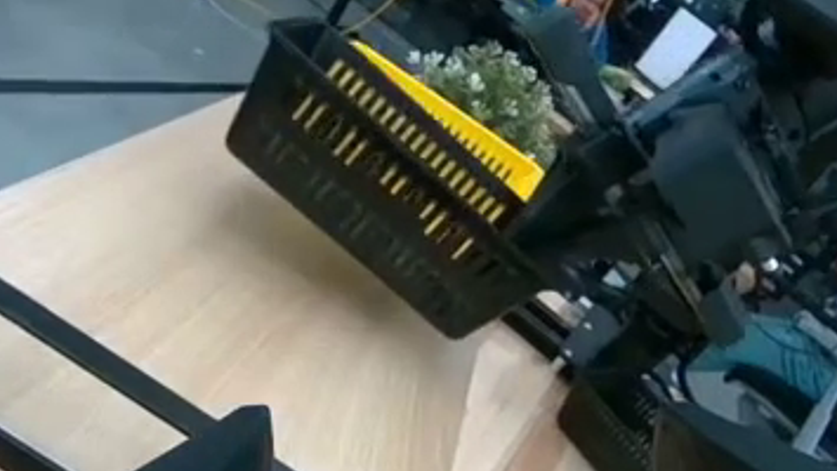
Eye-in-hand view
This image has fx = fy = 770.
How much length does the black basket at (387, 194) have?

152 millimetres

